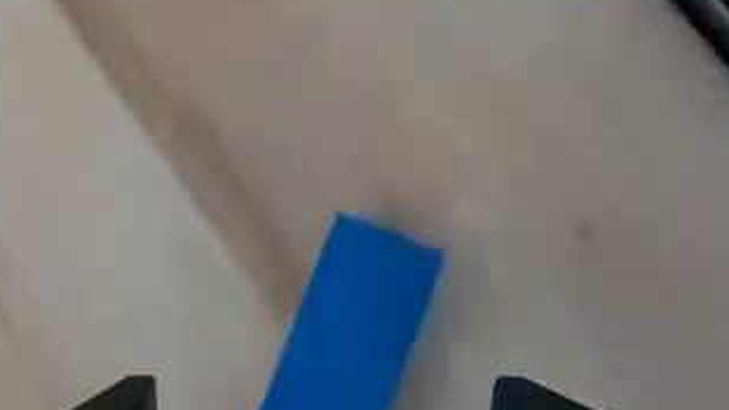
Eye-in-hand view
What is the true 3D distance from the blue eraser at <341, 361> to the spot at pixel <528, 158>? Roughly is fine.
52 mm
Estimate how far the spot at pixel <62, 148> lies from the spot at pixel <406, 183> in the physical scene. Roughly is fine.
68 mm
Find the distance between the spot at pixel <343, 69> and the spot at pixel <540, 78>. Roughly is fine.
37 mm
